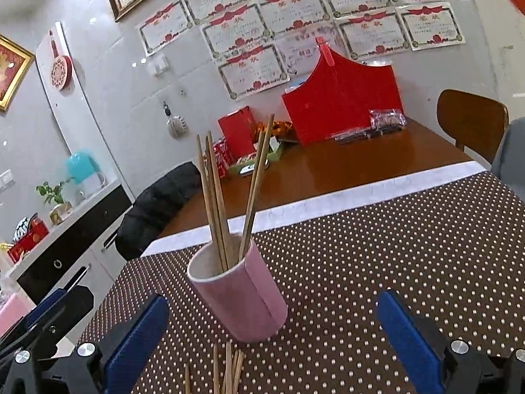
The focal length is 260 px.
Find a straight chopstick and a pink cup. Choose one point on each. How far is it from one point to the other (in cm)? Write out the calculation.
Straight chopstick: at (259, 169), depth ≈ 25.8 cm
Pink cup: at (245, 297), depth ≈ 26.2 cm
Difference across the image ≈ 13.2 cm
Depth difference = 26.2 − 25.8 = 0.4 cm
Distance = √(difference across the image² + depth difference²) = √(13.2² + 0.4²) = 13.2 cm
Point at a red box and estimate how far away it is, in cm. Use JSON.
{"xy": [238, 127], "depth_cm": 100.4}
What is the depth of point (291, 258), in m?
0.405
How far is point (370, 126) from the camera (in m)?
0.834
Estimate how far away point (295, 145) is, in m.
0.983
